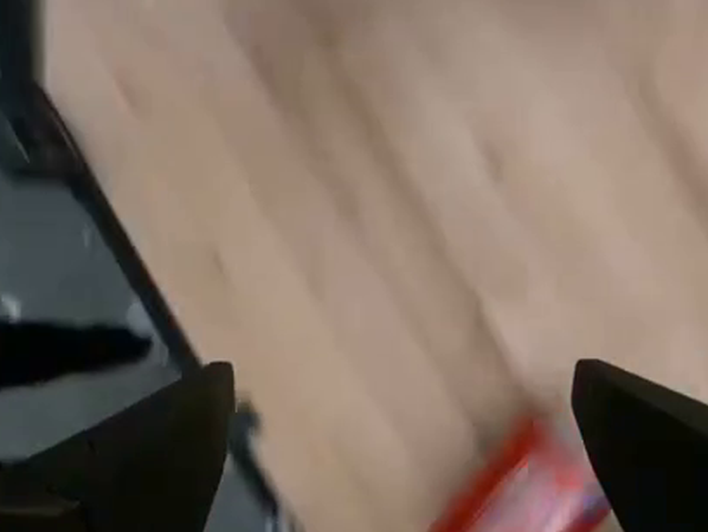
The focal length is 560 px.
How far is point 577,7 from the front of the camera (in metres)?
0.308

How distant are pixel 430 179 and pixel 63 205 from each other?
28.1cm

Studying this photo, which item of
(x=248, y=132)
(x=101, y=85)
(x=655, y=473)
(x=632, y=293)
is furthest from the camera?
(x=101, y=85)

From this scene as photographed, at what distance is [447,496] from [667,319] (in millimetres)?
173

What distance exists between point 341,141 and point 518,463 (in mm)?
215

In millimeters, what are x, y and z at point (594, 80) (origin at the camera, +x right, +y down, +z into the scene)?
(132, -101, 310)

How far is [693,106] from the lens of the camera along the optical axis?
11.67 inches

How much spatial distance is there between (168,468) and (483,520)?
0.870 feet

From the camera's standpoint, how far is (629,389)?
8.9cm

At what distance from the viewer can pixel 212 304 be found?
15.68 inches

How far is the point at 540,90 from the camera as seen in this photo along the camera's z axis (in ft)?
1.044

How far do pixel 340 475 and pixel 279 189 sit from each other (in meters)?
0.198

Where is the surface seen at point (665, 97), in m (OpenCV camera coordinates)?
(0.166, -0.089, 0.300)

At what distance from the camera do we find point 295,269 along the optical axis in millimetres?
376

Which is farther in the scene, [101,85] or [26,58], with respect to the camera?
[101,85]

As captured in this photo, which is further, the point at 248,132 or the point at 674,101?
the point at 248,132

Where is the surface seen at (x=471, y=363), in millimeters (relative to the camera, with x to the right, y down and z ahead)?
(73, 60, 347)

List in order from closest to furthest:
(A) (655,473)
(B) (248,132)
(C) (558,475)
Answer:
(A) (655,473), (C) (558,475), (B) (248,132)

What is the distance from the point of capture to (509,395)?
1.122 ft

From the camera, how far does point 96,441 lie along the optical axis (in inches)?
2.83

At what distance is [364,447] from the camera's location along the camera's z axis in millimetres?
375

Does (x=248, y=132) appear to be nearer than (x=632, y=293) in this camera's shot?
No

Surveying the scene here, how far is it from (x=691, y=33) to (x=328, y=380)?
289 millimetres
